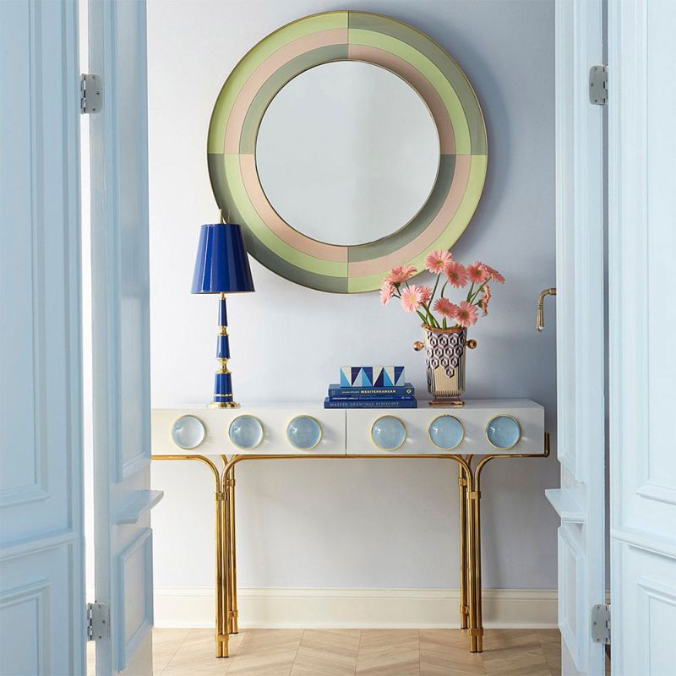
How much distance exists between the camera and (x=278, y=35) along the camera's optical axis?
296 cm

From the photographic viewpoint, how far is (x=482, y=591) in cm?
298

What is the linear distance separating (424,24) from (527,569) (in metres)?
2.07

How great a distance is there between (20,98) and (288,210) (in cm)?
157

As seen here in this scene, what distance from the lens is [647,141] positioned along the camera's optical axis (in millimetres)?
1467

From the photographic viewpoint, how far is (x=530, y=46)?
296cm

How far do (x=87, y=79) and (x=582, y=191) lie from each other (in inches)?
42.0

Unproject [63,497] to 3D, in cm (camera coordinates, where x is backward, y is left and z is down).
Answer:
(-155, 53, 31)

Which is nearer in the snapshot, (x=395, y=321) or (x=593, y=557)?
(x=593, y=557)

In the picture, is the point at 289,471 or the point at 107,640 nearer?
the point at 107,640

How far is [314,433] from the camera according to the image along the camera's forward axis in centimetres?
265

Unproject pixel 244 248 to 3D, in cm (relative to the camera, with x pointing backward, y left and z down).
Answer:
(-280, 33, -31)

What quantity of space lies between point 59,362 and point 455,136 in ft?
6.13

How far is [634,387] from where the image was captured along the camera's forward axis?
151 centimetres

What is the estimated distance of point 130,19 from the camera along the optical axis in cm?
191

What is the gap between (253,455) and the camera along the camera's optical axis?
8.91ft

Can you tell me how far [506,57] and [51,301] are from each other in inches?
82.2

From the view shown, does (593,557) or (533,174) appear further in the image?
(533,174)

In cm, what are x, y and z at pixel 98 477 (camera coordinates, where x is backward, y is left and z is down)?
(-166, 50, 29)

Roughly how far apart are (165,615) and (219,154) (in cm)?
176

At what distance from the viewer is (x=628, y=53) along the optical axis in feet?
4.99
